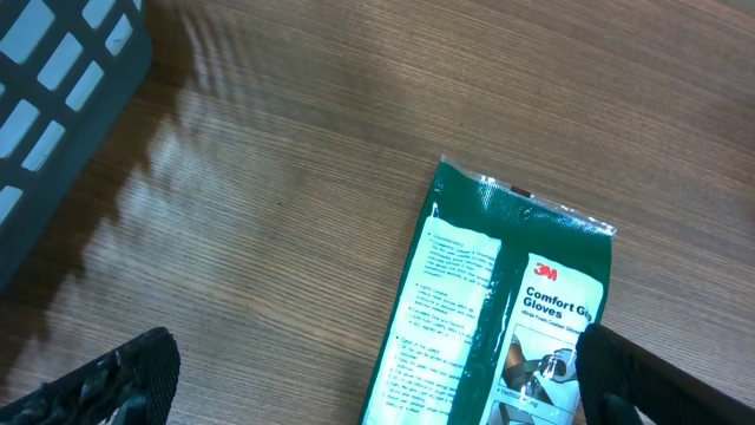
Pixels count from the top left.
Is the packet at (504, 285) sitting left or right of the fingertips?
Right.

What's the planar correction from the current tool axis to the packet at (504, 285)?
8 cm right, then 7 cm down.

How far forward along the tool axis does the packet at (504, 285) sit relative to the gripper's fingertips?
13 cm.

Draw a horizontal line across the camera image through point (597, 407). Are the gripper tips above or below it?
Above.

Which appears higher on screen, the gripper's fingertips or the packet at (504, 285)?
The packet at (504, 285).

